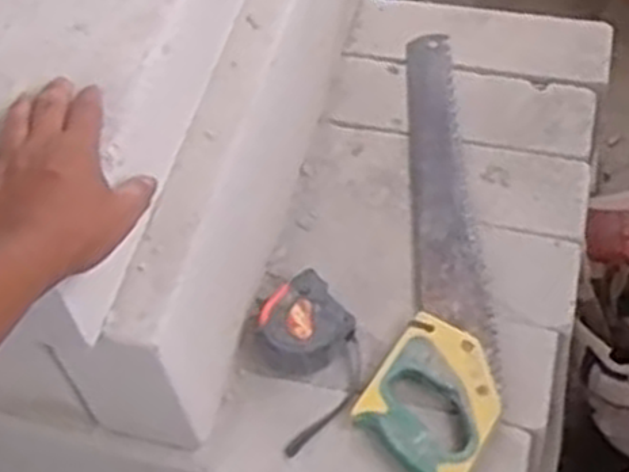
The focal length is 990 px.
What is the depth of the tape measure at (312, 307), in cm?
91.6
